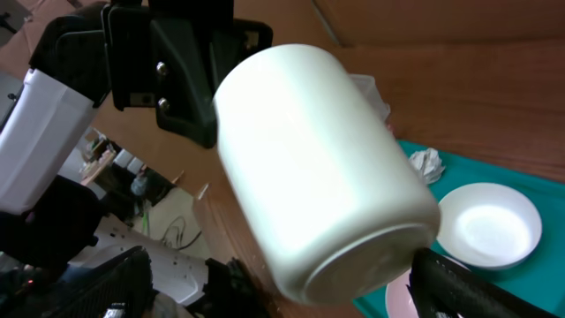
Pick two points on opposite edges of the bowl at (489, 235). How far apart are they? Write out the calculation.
Real span ≈ 11.6 cm
Edge pixels: (486, 269), (493, 184)
Span in pixels = √((493 − 486)² + (269 − 184)²) = 85 px
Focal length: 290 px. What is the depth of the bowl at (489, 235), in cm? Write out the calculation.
Distance = focal length × real span ÷ span in pixels = 290 × 11.6 ÷ 85 = 39.6 cm
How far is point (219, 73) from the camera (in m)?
0.132
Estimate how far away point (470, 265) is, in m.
0.391
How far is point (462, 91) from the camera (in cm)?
58.6
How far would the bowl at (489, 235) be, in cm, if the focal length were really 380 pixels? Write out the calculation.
Distance = focal length × real span ÷ span in pixels = 380 × 11.6 ÷ 85 = 51.9 cm
